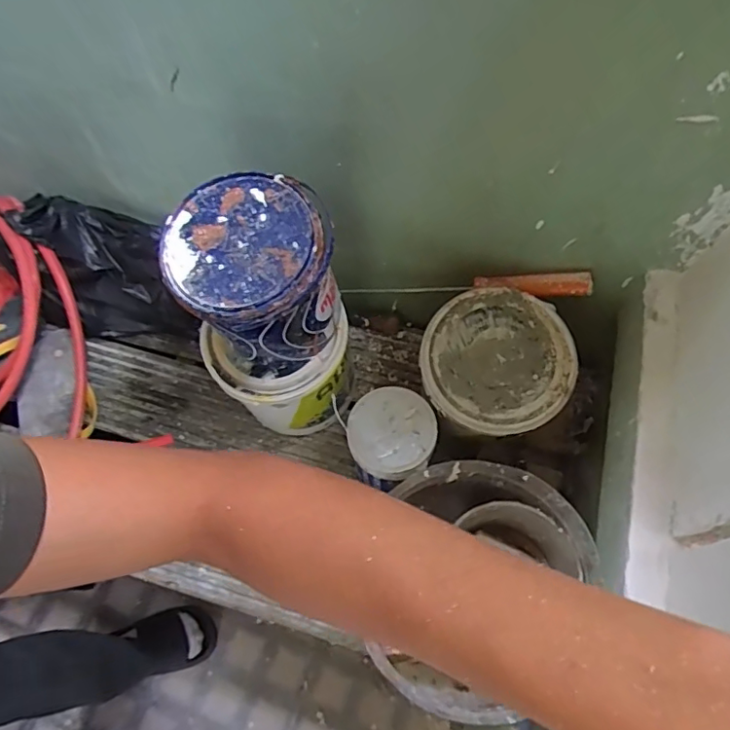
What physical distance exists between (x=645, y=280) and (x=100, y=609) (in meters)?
1.214

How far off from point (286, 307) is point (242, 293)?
0.137 ft

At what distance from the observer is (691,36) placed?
416mm

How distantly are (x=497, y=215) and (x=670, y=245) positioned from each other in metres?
0.187

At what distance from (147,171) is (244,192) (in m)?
0.299

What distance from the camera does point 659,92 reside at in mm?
456

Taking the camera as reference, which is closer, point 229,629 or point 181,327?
point 181,327

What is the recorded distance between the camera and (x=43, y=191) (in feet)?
2.685

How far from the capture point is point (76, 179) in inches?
31.03

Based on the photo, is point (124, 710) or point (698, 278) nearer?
point (698, 278)

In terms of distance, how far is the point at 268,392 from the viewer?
65.3 cm

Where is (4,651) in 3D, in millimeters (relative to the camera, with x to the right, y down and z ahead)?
(-434, 345, 664)

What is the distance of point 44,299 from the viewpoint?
0.852m

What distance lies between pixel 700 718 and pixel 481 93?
1.736 feet

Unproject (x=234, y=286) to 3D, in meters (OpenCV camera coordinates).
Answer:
(-0.119, -0.071, 0.503)

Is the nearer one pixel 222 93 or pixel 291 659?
pixel 222 93

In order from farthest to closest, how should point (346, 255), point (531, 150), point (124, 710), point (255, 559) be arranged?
point (124, 710) → point (346, 255) → point (531, 150) → point (255, 559)

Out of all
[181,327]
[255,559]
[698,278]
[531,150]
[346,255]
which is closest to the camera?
[255,559]

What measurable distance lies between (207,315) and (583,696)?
0.426 m

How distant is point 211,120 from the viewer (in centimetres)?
63.0

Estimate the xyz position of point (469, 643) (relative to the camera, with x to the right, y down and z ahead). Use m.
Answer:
(0.038, 0.101, 0.200)

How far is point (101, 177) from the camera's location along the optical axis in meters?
0.777

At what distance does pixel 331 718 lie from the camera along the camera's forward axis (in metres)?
1.122
